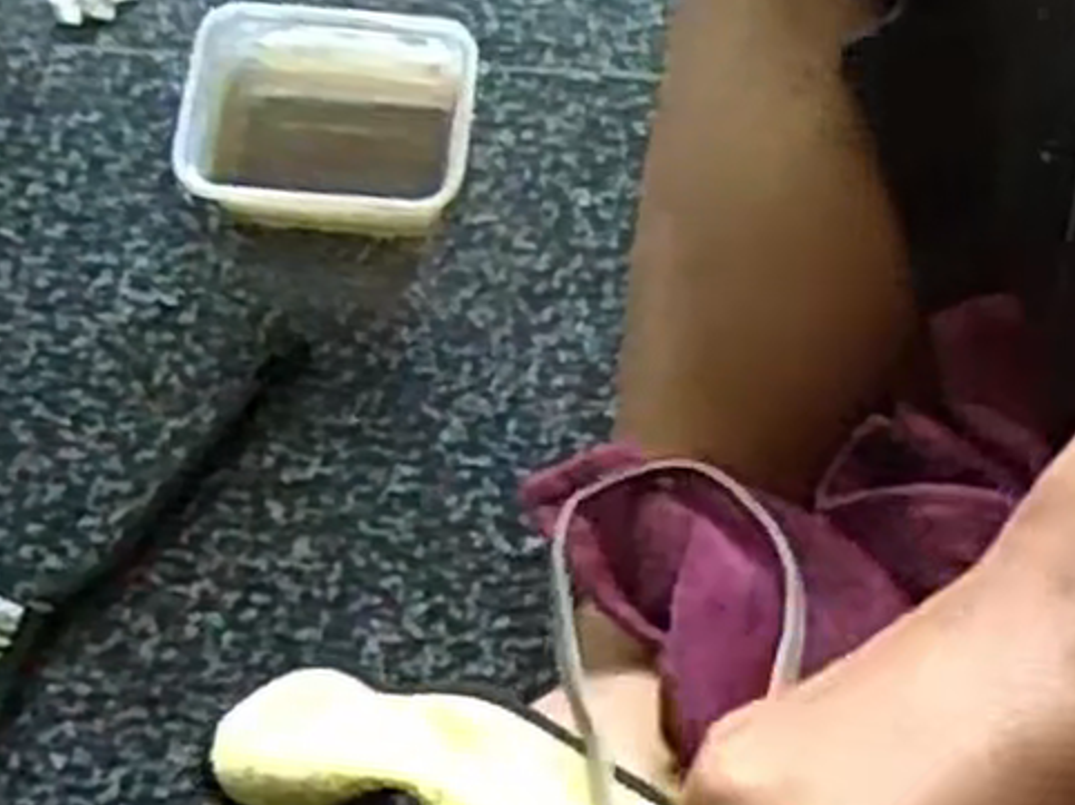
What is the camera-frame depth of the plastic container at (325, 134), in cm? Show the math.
Edges: (177, 119), (473, 119)
True span across the view ≈ 11.6 cm
Apparent span = 473 - 177 = 296 px
Focal length ≈ 1720 px
Depth = focal length · true span / apparent span = 1720 · 11.6 / 296 = 67.4 cm
